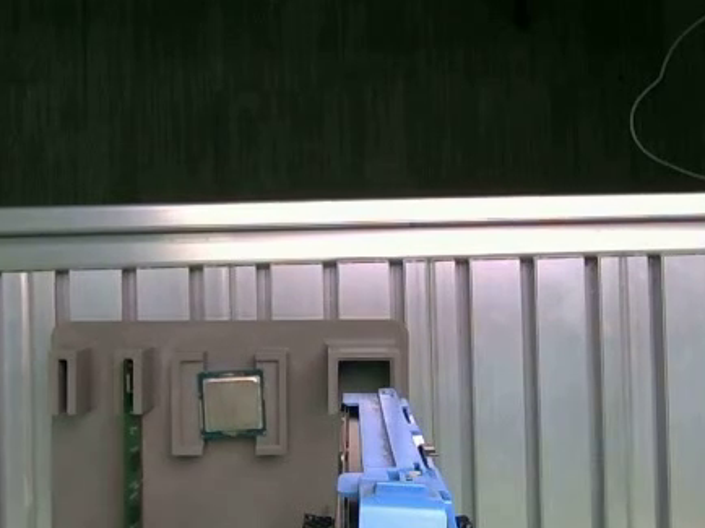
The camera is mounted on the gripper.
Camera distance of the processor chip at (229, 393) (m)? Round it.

approx. 0.36 meters

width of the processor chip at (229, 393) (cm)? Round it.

approx. 4 centimeters

